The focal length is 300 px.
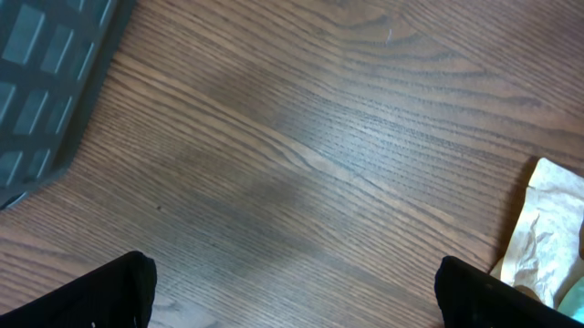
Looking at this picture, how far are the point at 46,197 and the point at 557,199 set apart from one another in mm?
420

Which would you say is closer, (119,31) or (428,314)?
(119,31)

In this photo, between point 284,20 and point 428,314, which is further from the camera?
point 428,314

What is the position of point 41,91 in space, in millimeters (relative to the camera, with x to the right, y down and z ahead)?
(-137, -40, 159)

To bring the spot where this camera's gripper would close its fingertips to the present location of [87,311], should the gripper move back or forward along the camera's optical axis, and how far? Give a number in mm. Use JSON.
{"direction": "back", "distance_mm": 27}

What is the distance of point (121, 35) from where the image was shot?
0.223m

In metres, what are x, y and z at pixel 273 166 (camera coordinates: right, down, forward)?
(-0.016, 0.001, 0.239)

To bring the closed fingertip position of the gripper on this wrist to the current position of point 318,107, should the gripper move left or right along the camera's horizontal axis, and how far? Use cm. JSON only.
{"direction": "right", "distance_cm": 2.2}

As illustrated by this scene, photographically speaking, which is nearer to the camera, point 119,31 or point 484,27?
point 119,31

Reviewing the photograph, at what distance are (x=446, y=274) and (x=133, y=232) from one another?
23.0 cm

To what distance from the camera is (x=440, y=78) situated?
0.240 meters

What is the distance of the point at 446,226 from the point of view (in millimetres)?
248

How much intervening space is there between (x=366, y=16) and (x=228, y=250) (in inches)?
8.58

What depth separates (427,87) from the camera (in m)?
0.240

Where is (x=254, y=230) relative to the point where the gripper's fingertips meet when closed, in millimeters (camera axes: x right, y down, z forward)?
(-30, 20, 146)

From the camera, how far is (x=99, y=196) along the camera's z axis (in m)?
0.234

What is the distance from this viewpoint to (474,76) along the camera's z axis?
24.1cm

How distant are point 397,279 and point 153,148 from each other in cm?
22.7

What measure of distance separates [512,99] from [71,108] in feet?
1.090

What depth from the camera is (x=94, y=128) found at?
0.231 meters

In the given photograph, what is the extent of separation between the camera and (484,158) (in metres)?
0.246

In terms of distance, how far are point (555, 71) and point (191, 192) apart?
316 millimetres

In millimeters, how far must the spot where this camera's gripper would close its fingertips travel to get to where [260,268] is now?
159

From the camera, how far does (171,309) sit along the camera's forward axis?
24.3 cm

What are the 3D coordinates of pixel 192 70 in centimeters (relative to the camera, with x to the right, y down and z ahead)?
(-7.8, -7.4, 23.1)
